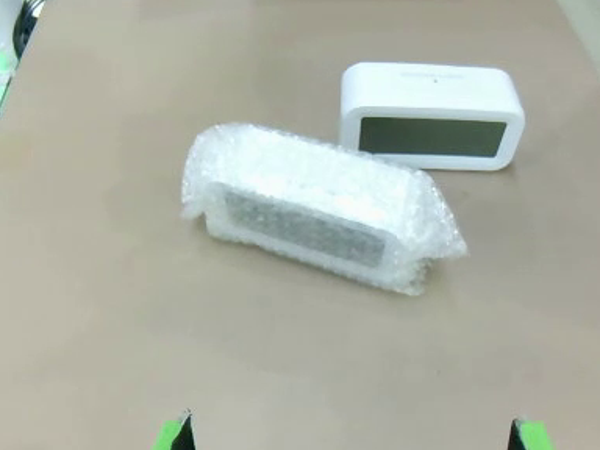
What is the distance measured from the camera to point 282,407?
345 mm

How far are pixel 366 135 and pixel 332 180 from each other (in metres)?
0.084

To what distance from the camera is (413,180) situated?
0.340 m

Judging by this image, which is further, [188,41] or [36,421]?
[188,41]

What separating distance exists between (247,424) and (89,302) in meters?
0.148

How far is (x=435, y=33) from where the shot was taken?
21.14 inches

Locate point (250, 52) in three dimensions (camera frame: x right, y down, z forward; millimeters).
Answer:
(-48, -166, 526)

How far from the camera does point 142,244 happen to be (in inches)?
16.30

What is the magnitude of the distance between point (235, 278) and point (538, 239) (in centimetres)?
23.0

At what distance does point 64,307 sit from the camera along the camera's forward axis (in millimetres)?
388

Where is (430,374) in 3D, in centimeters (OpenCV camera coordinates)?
(8.5, 9.7, 35.3)

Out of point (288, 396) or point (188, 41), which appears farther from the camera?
point (188, 41)

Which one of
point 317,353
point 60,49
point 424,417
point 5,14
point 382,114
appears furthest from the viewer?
point 5,14

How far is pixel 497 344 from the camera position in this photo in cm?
36.2

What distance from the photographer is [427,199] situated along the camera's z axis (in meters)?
0.334

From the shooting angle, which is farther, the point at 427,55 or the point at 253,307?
the point at 427,55

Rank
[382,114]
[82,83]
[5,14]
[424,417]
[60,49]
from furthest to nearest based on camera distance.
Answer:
[5,14]
[60,49]
[82,83]
[382,114]
[424,417]

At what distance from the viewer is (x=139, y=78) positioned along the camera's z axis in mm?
514

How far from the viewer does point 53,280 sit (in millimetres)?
401

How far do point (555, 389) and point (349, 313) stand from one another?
0.152 metres

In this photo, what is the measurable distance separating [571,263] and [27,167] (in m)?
0.460

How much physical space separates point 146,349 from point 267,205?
0.425 ft

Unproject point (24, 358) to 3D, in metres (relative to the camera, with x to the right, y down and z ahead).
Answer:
(-0.200, 0.093, 0.366)
